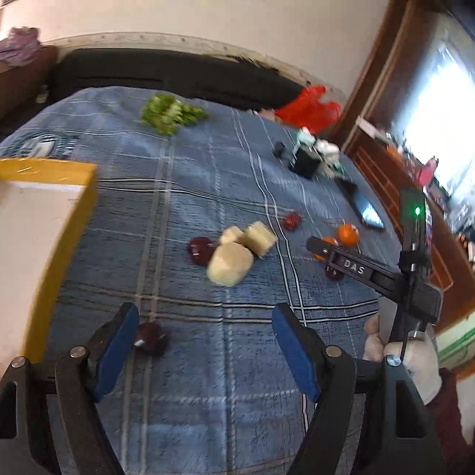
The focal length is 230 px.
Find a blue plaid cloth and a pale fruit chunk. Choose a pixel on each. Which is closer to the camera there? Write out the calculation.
Blue plaid cloth: pixel (220, 405), depth: about 14.7 cm
Pale fruit chunk: pixel (232, 261), depth: about 20.4 cm
Comparison: 14.7 < 20.4
Answer: blue plaid cloth
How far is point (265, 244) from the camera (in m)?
0.240
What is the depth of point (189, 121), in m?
0.429
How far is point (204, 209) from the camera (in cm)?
27.4
